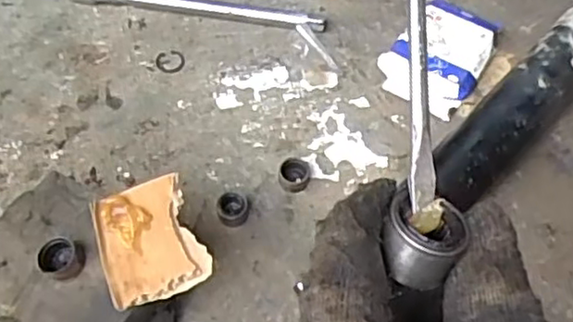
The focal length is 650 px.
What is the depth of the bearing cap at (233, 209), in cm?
51.9
